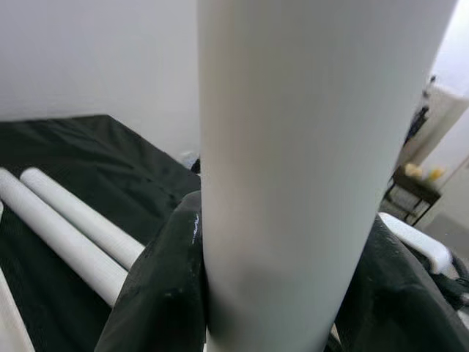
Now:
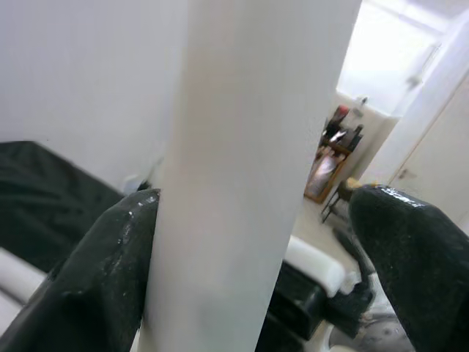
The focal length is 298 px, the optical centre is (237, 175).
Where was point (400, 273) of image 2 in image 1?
on the gripper
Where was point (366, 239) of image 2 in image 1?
on the gripper
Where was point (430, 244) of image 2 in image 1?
on the gripper
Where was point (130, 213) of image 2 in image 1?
on the gripper
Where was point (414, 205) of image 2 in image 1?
on the gripper
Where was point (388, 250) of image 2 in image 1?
on the gripper
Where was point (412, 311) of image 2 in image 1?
on the gripper
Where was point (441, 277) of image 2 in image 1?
on the gripper
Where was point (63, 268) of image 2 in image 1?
on the gripper
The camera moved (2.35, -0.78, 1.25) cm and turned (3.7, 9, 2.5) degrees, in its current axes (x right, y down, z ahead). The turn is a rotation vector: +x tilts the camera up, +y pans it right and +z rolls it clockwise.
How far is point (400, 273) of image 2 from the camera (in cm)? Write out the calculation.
In image 1: it moves with the camera, so can't triangulate
Depth by eye ≈ 7.5 cm
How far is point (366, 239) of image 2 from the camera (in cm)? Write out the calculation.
In image 1: it moves with the camera, so can't triangulate
Depth by eye ≈ 9.3 cm
